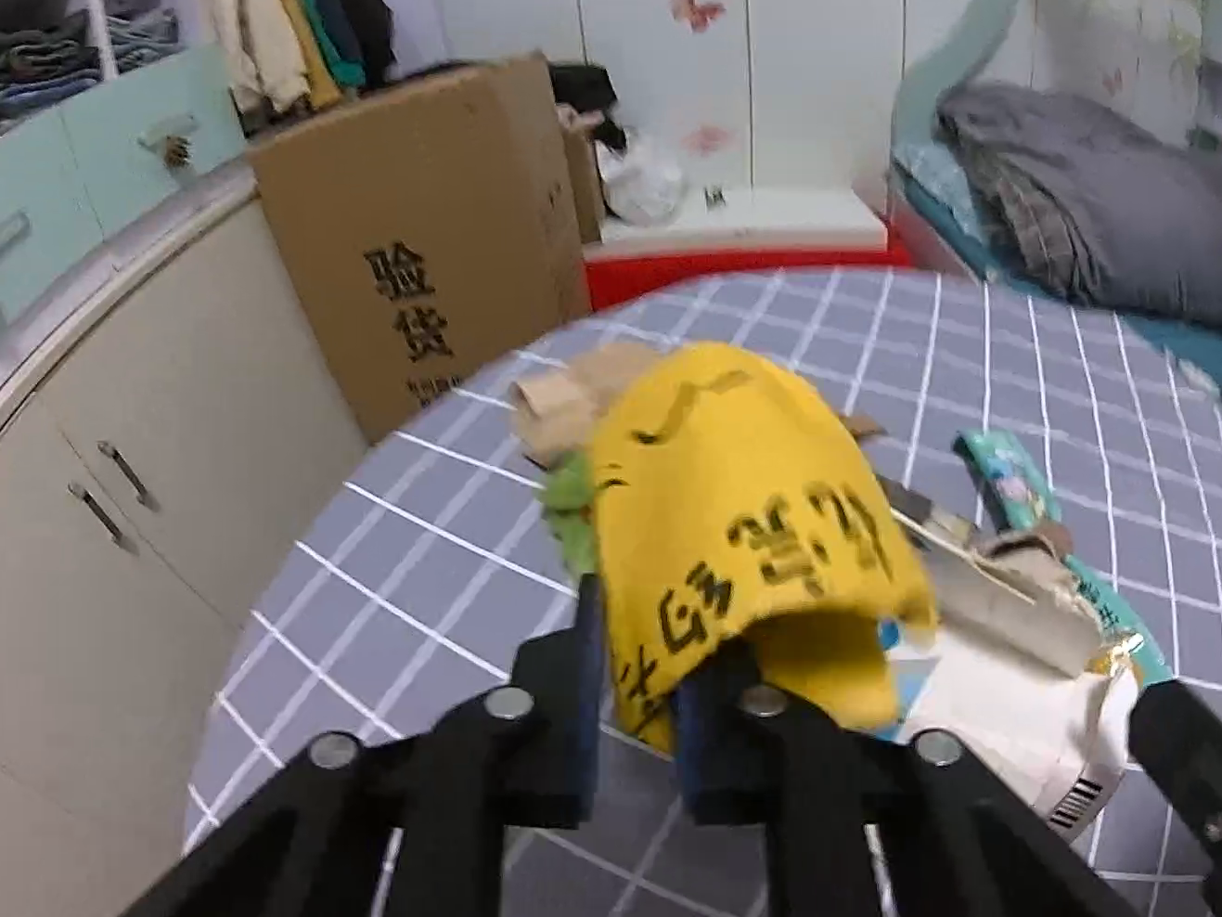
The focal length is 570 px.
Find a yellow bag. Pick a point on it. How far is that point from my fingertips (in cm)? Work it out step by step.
Where the fingertips would meet: pixel (625, 597), depth ≈ 13.1 cm
Yellow bag: pixel (745, 515), depth ≈ 9.5 cm
Forward = object depth − fingertip depth = 9.5 − 13.1 = -3.6 cm
Right of the fingertips ≈ 2.0 cm
Down from the fingertips ≈ -2.3 cm
Total distance = √(forward² + right² + down²) = √((-3.6)² + 2.0² + (-2.3)²) = 4.7 cm
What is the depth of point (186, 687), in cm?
58.5
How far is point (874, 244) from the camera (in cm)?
112.5
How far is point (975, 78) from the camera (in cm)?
104.4
